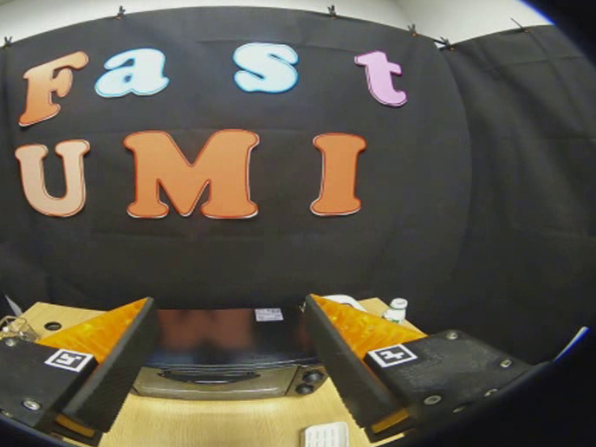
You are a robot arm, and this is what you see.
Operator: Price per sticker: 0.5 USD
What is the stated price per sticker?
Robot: 0.5 USD
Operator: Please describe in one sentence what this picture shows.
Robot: The picture shows an open two-jawed gripper in front of a dark oven-like appliance on a light wooden surface, with colorful letters reading "Fast UMI" on a black cloth behind it.
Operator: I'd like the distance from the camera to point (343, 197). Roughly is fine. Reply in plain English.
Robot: It's 92 cm away.
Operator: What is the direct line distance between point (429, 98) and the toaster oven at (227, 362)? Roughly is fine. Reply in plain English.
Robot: Roughly 114 cm.
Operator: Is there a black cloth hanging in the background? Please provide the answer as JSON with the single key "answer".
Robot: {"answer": "yes"}
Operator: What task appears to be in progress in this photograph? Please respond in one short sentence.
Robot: A gripper with open jaws appears to be approaching an oven-like appliance on a table.
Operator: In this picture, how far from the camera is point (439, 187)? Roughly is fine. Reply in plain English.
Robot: Around 101 cm.
